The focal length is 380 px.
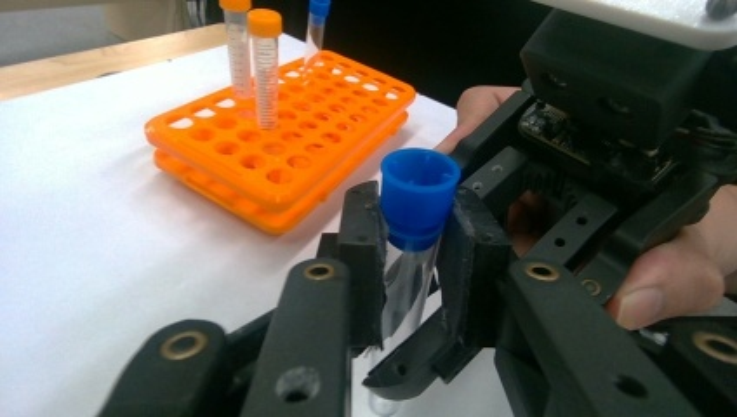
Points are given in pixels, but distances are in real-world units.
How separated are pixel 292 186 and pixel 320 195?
0.041m

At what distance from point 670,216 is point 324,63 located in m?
0.362

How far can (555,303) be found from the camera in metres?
0.063

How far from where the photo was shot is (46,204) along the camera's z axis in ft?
0.829

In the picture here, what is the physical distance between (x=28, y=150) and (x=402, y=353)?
33.2cm

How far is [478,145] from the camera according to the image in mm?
143

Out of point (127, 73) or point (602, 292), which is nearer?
point (602, 292)

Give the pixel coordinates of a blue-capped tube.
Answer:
[414, 235]

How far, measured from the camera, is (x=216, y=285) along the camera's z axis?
23.7 cm

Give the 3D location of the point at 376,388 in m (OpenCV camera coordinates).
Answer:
(0.002, 0.050, 0.104)

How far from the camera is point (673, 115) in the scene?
10.6 centimetres

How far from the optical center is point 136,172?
0.292 metres

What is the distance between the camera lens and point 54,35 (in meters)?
1.761

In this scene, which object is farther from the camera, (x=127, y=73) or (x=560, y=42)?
(x=127, y=73)

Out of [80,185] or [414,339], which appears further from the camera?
[80,185]

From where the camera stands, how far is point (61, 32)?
1.794m

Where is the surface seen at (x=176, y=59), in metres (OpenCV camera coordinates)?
(-0.224, -0.174, 0.438)

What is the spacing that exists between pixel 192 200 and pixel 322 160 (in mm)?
104
